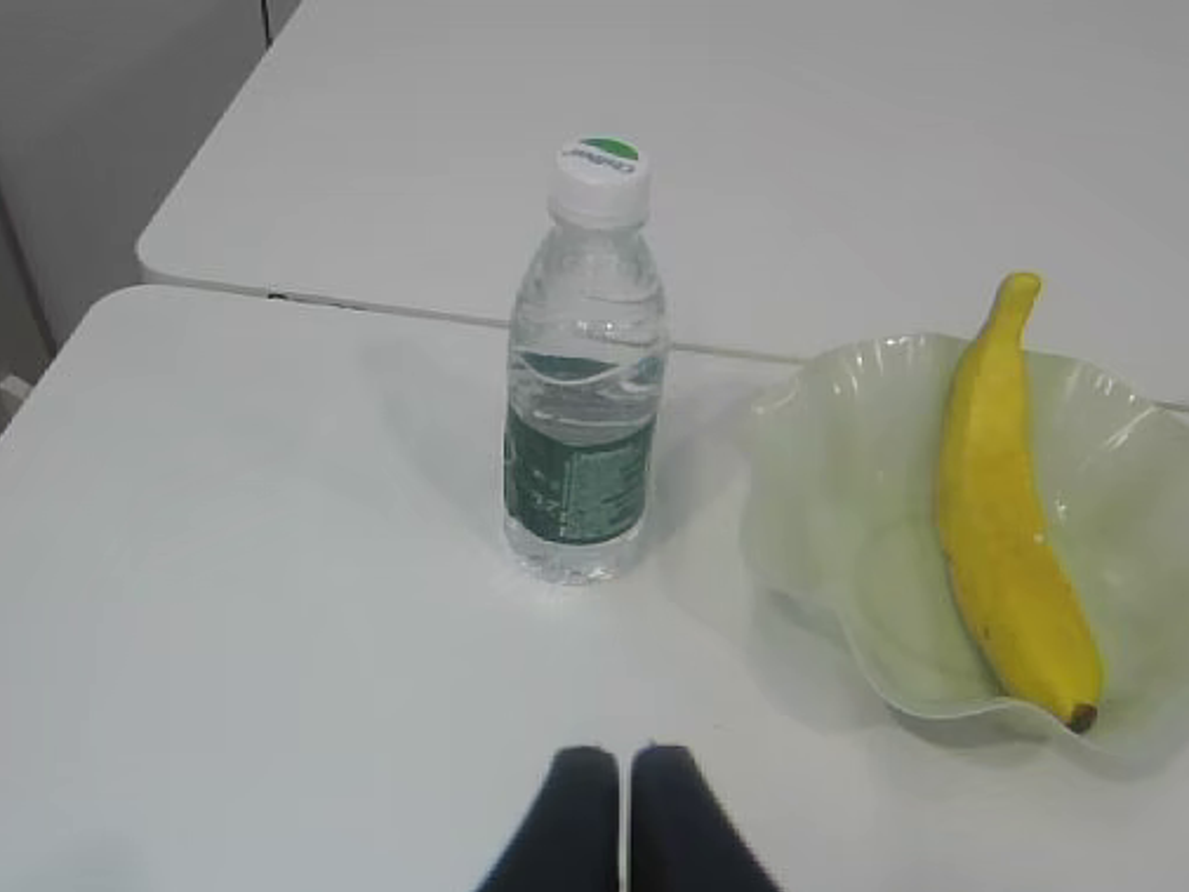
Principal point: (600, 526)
Q: Give me the signed offset of the bottle from the camera along each of the axes x right, y up, z forward, in m.
A: (-0.005, 0.059, 0.392)
Q: Identify the banana and give its position relative to the camera as x, y, z in m, using the axes x right, y up, z forward.
A: (0.155, -0.027, 0.435)
Q: Determine the vector, in m, from the camera's origin to the green label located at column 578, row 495, with components along x right, y up, z forward.
A: (-0.009, 0.011, 0.428)
